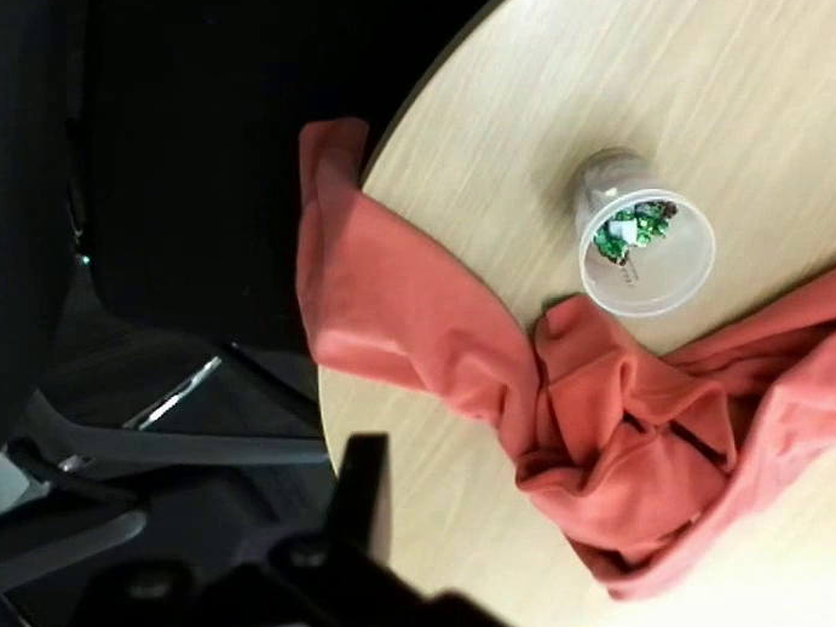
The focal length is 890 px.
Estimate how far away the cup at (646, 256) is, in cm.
65.1
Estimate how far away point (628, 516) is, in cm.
72.9
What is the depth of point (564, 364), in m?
0.716
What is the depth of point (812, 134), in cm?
68.6
